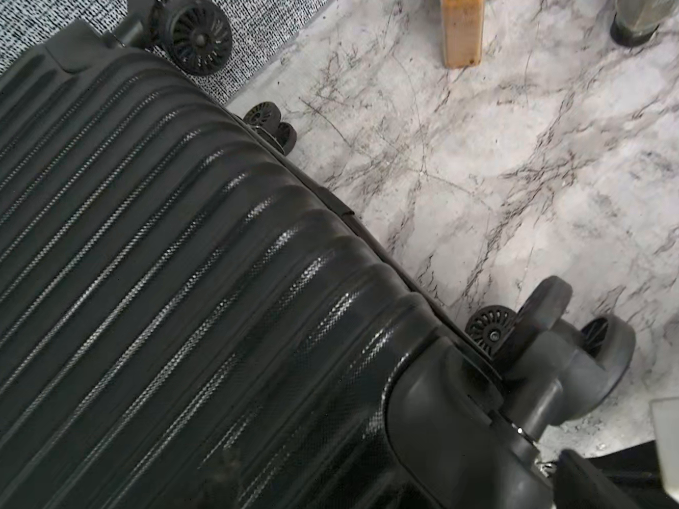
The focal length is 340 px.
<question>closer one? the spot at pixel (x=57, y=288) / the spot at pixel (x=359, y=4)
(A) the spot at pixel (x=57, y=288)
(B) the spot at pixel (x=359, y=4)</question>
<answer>(A) the spot at pixel (x=57, y=288)</answer>
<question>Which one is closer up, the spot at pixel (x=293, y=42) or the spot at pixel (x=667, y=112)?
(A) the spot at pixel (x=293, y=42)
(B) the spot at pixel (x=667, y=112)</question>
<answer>(B) the spot at pixel (x=667, y=112)</answer>
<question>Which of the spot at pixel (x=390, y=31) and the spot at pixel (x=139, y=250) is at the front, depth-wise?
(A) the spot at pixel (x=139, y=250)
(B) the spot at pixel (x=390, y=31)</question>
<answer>(A) the spot at pixel (x=139, y=250)</answer>
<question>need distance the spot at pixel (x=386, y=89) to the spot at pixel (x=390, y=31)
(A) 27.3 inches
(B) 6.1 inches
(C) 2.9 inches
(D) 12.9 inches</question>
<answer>(C) 2.9 inches</answer>
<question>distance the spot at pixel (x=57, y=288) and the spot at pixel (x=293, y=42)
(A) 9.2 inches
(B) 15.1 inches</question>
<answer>(B) 15.1 inches</answer>
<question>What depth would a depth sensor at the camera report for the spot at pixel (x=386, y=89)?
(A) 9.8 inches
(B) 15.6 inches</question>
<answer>(B) 15.6 inches</answer>
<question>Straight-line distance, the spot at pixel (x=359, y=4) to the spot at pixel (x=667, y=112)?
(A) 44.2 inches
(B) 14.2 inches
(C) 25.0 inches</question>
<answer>(B) 14.2 inches</answer>
